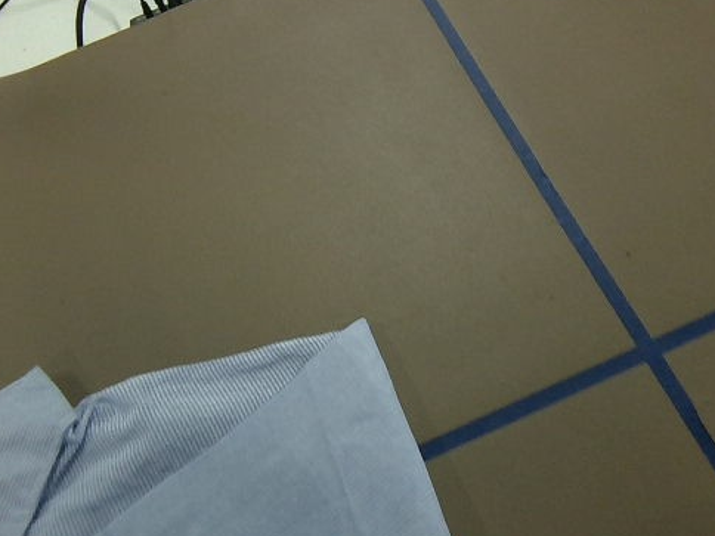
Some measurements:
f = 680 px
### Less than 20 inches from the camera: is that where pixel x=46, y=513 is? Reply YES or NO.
YES

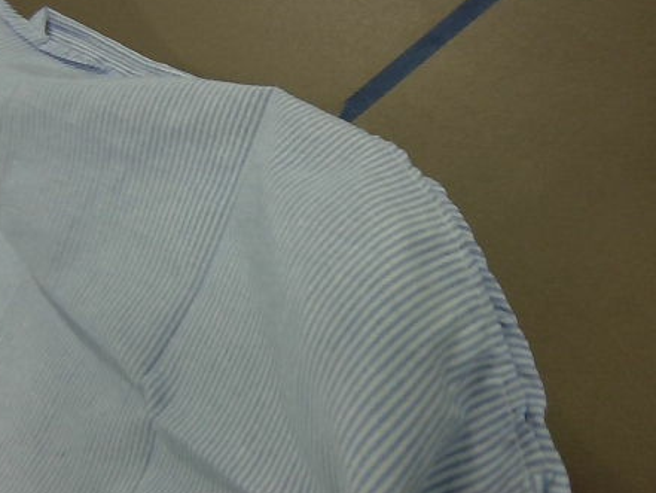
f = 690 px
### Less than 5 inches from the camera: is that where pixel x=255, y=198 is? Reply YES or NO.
NO

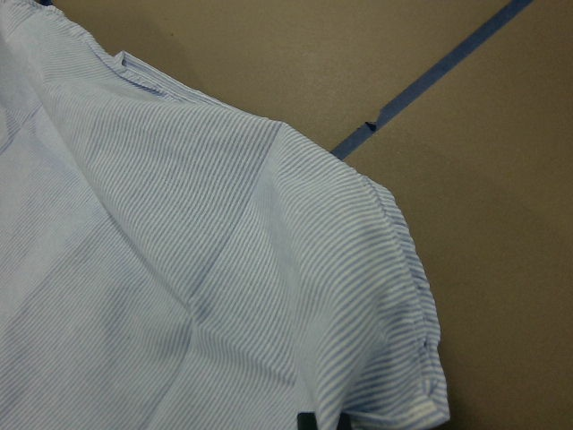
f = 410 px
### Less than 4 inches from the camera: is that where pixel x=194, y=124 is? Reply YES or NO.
NO

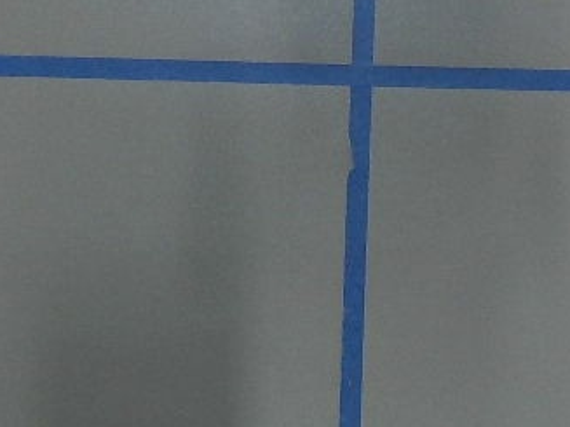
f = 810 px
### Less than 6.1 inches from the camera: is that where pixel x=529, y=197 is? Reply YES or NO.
NO

